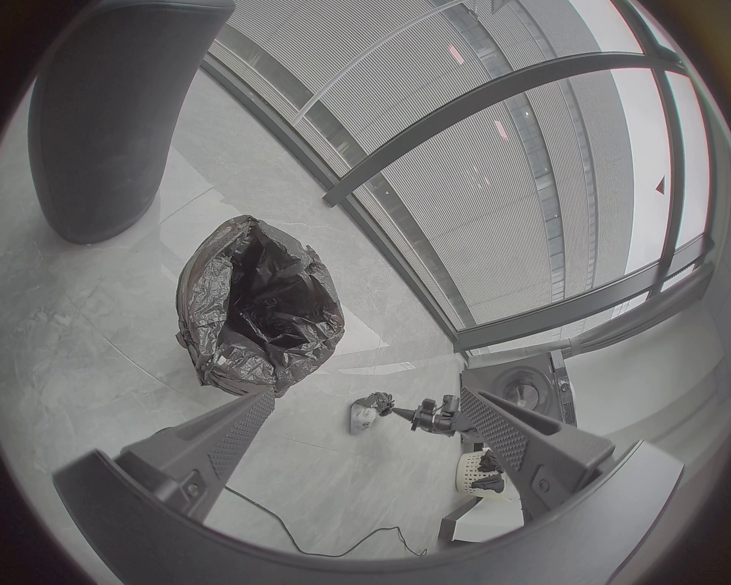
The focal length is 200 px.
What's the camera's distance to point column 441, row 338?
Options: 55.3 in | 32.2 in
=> 55.3 in
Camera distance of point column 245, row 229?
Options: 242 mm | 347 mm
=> 242 mm
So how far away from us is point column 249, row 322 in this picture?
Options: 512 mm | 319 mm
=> 319 mm
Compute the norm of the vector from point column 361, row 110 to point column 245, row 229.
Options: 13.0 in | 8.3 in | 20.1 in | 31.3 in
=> 31.3 in
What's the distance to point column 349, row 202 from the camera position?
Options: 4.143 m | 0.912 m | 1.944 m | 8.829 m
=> 0.912 m
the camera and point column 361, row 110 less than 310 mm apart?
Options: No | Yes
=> No
